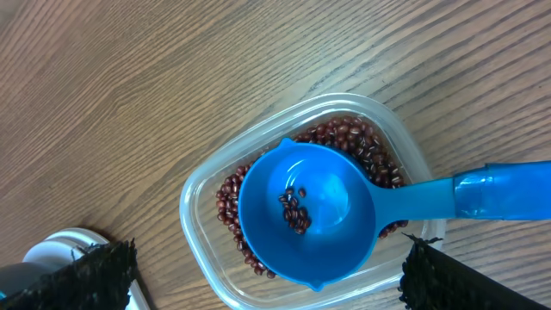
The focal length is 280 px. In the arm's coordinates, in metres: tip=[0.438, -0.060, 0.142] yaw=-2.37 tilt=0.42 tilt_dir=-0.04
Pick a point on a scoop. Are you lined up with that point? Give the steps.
Scoop: pixel (306, 214)
Where the gripper would land: (320, 182)
Error right in the picture ~ -0.010 m
Error up in the picture ~ -0.027 m
Picture right, in the arm's axes = (cos(yaw), sin(yaw)) = (cos(-2.37), sin(-2.37)) = (-0.717, -0.697)
Picture up, in the arm's axes = (-sin(yaw), cos(yaw)) = (0.697, -0.717)
Move = error right * picture right + error up * picture up = -0.010 * (-0.717, -0.697) + (-0.027) * (0.697, -0.717) = (-0.012, 0.026) m
Target = tip + move = (0.438, -0.060) + (-0.012, 0.026) = (0.426, -0.034) m
Length of the move = sqrt((-0.012)**2 + 0.026**2) = 0.029 m
Lined up (within 0.02 m)? 0.029 >= 0.02, so no
